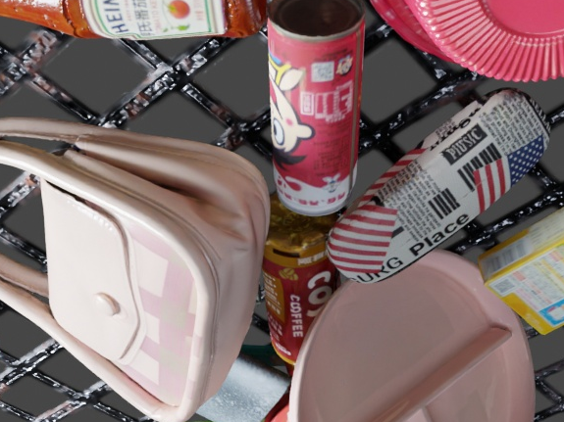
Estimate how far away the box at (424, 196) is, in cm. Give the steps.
Edges: (337, 270), (540, 108)
Actual span: about 16.7 cm
Span in the image = sqrt((540 - 337)^2 + (270 - 108)^2) = 260 px
Focal length: about 900 px
Depth = focal length * actual span / span in the image = 900 * 16.7 / 260 = 57.8 cm
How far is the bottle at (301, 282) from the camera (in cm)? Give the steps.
Edges: (290, 210), (290, 369)
Actual span: about 11.7 cm
Span in the image = 369 - 210 = 159 px
Depth = focal length * actual span / span in the image = 900 * 11.7 / 159 = 66.2 cm
